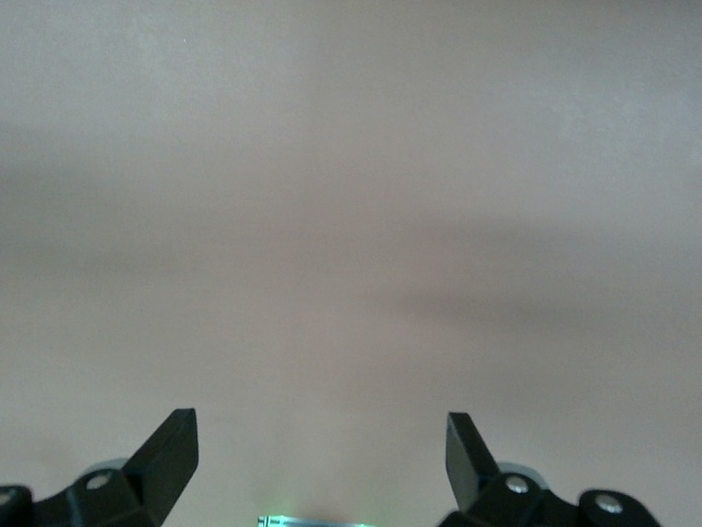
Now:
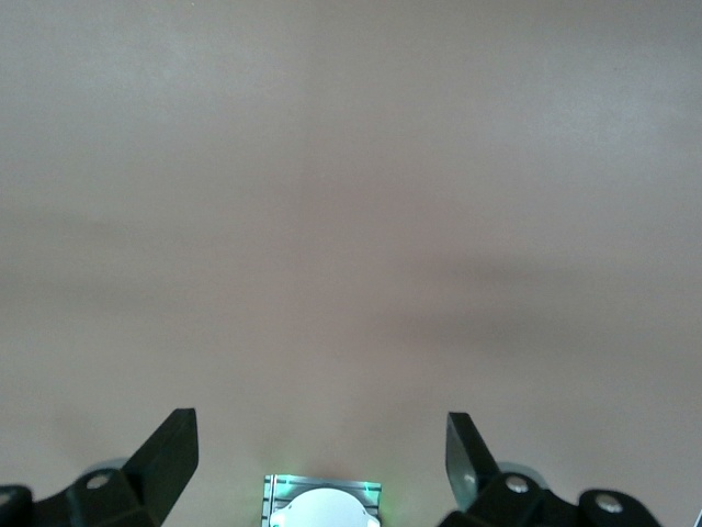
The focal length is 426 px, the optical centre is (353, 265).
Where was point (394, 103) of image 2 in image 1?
[402, 145]
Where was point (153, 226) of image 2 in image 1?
[143, 265]
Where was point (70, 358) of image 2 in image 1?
[58, 394]
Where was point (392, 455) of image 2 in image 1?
[388, 495]
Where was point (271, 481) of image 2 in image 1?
[265, 521]
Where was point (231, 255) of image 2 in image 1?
[226, 296]
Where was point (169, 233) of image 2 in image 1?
[160, 272]
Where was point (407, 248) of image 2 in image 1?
[411, 294]
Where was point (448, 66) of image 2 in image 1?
[462, 106]
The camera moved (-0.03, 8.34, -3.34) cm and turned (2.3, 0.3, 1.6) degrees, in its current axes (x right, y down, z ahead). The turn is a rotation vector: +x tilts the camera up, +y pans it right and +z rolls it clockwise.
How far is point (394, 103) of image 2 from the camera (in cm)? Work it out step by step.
Match in image 1: (402, 145)
Lens distortion: small
Corrected for the turn = (402, 145) rotated by (-2.3, -0.3, -1.6) degrees = (396, 162)
Parallax in y = 162 - 103 = 59 px
Pixels from centre = 162 - 265 = -103 px
Depth = (focal length × move down - pixels from centre × move ahead) / parallax = (426 × 8.34 - (-103) × (-3.34)) / 59 = (3552.84 - 344.02) / 59 = 3208.82 / 59 = 54.4 cm
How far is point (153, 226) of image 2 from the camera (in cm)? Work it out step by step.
Match in image 1: (143, 265)
Lens distortion: small
Corrected for the turn = (143, 265) rotated by (-2.3, -0.3, -1.6) degrees = (140, 288)
Parallax in y = 288 - 226 = 62 px
Pixels from centre = 288 - 265 = 23 px
Depth = (focal length × move down - pixels from centre × move ahead) / parallax = (426 × 8.34 - 23 × (-3.34)) / 62 = (3552.84 - (-76.82)) / 62 = 3629.66 / 62 = 58.5 cm
